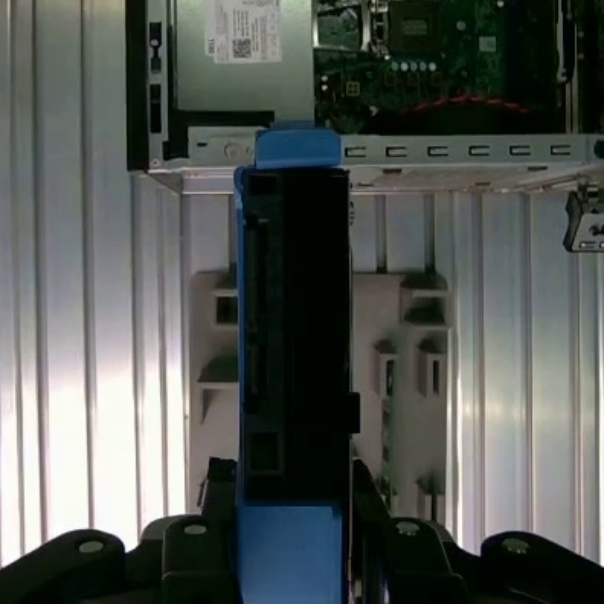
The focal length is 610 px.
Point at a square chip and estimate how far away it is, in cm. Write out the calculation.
Position in the image: (415, 17)
Edge pixels: (414, 0), (414, 54)
Size in pixels = 54 - 0 = 54 px
Actual size ~ 4.2 cm
Depth = focal length * actual size / size in pixels = 610 * 4.2 / 54 = 47.4 cm
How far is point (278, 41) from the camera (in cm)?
33.2
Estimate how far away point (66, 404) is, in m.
0.492
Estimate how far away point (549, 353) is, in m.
0.495
